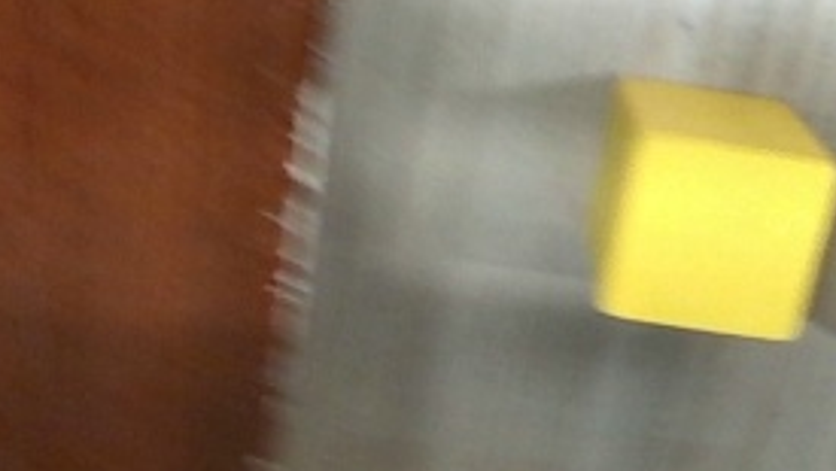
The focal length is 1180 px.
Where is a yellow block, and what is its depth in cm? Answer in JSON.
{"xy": [722, 189], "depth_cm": 28.0}
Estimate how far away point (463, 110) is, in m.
0.329
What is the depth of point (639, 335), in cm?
34.8
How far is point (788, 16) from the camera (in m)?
0.316
